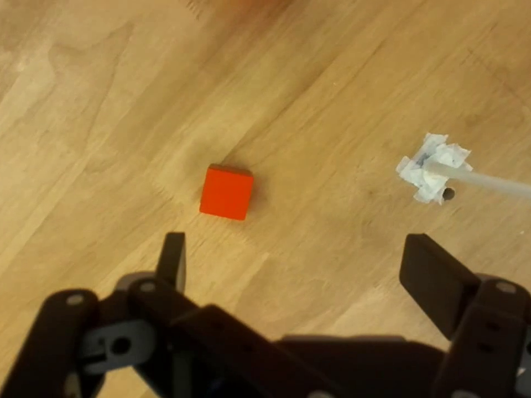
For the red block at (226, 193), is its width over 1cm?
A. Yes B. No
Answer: A
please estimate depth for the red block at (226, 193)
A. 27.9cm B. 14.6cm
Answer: A
